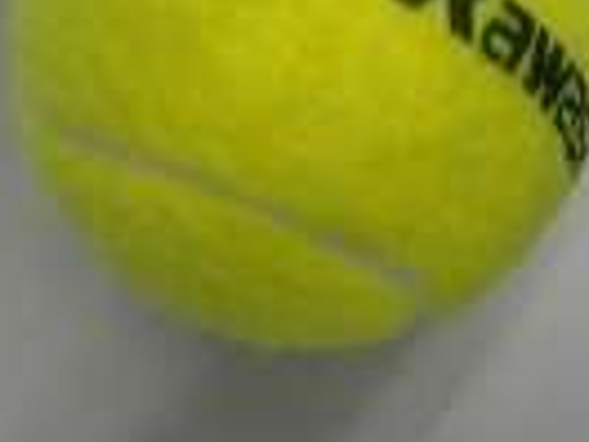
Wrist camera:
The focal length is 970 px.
depth gap pixel [301, 426] vs pixel [537, 69] (cm) = 6.2
distance between the printed ball located at [314, 51] and pixel [100, 118] (cm) = 2.2
pixel [171, 6] z distance from camera (cm) = 8.6
depth of the printed ball located at [314, 51] (cm) = 8.4
closest to lens, pixel [100, 118] or pixel [11, 247] = pixel [100, 118]
